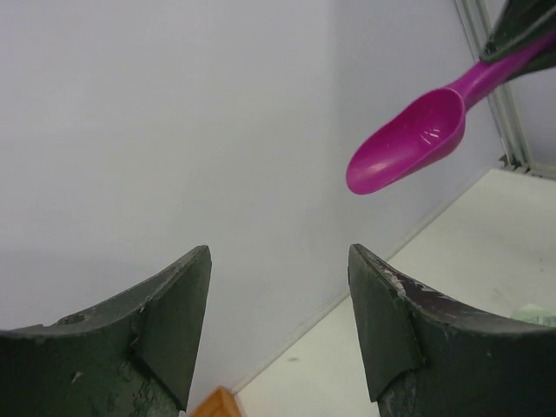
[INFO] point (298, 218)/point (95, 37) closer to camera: Point (95, 37)
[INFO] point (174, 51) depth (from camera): 521mm
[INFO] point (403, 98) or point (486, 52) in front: Point (486, 52)
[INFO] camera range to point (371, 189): 296mm
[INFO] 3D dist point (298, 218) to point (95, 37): 447mm
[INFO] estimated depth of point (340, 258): 745mm
